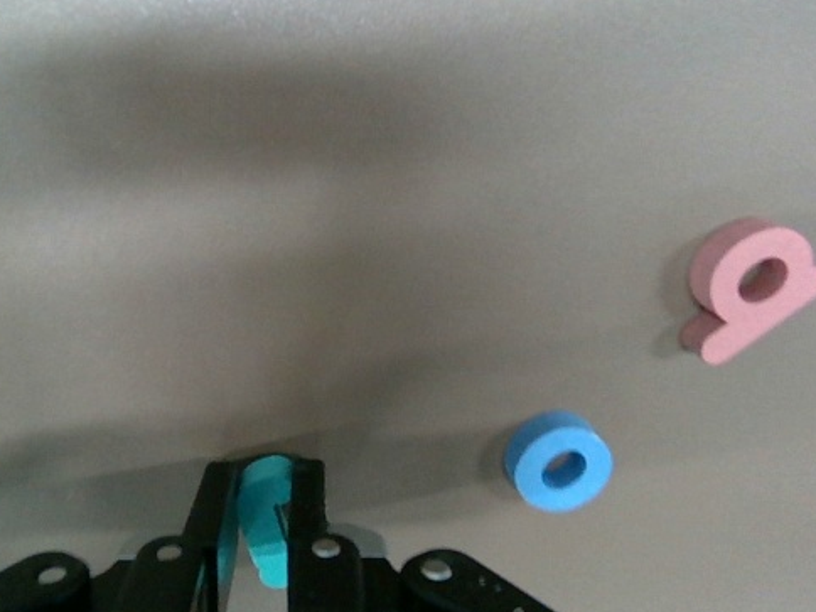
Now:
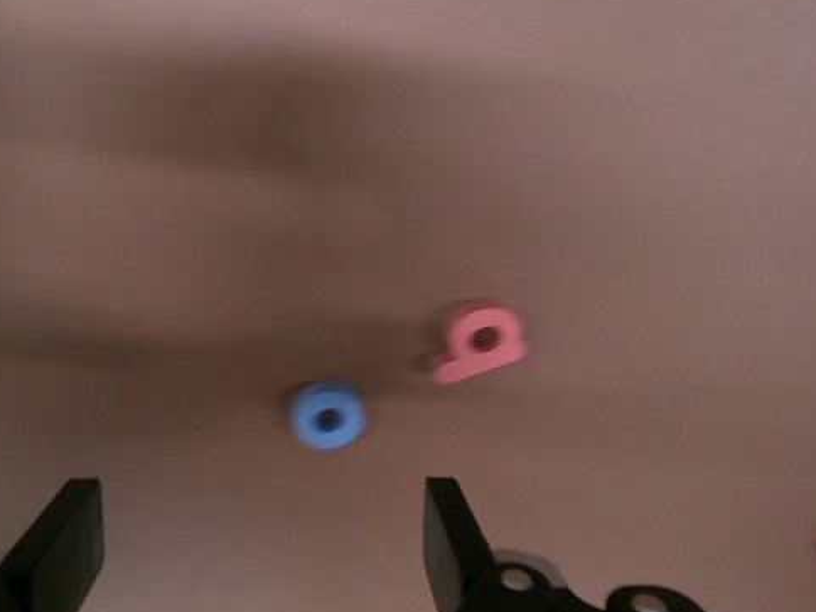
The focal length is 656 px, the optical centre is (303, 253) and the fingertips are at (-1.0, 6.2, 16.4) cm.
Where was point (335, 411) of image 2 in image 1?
[570, 452]
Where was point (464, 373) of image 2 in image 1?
[745, 338]
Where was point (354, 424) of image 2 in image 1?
[604, 460]
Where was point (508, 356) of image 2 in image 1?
[803, 294]
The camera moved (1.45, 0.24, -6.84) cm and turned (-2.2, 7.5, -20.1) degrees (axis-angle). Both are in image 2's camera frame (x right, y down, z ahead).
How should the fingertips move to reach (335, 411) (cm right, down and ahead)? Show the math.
Same point in image 1: (570, 452)
Lens distortion: small
Corrected for the turn = (570, 452) rotated by (2.2, -7.5, 20.1) degrees = (399, 480)
Parallax in y = 480 - 411 = 69 px
Pixels from centre = 480 - 253 = 227 px
Depth = (focal length * move down - pixels from centre * move ahead) / parallax = (656 * 0.24 - 227 * (-6.84)) / 69 = (157.44 - (-1552.68)) / 69 = 1710.12 / 69 = 24.8 cm
Right of the camera = (x - centre x) * depth / focal length = (335 - 303) * 24.8 / 656 = 1.2 cm
Down from the camera = (y - centre y) * depth / focal length = (411 - 253) * 24.8 / 656 = 6.0 cm
From the fingertips = (right, down, depth) - fingertips = (1.2, 6.0, 24.8) - (-1.0, 6.2, 16.4) = (2.2, -0.2, 8.4) cm
Would the fingertips close on that exact spot? no
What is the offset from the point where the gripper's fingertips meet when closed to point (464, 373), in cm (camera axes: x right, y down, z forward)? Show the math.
Same point in image 1: (745, 338)
Lens distortion: small
Corrected for the turn = (745, 338) rotated by (2.2, -7.5, 20.1) degrees = (582, 429)
Parallax in x = 582 - 464 = 118 px
Pixels from centre = 582 - 303 = 279 px
Depth = (focal length * move right - pixels from centre * move ahead) / parallax = (656 * 1.45 - 279 * (-6.84)) / 118 = (951.2 - (-1908.36)) / 118 = 2859.56 / 118 = 24.2 cm
Right of the camera = (x - centre x) * depth / focal length = (464 - 303) * 24.2 / 656 = 5.9 cm
Down from the camera = (y - centre y) * depth / focal length = (373 - 253) * 24.2 / 656 = 4.4 cm
From the fingertips = (right, down, depth) - fingertips = (5.9, 4.4, 24.2) - (-1.0, 6.2, 16.4) = (6.9, -1.8, 7.8) cm
Would the fingertips close on that exact spot? no
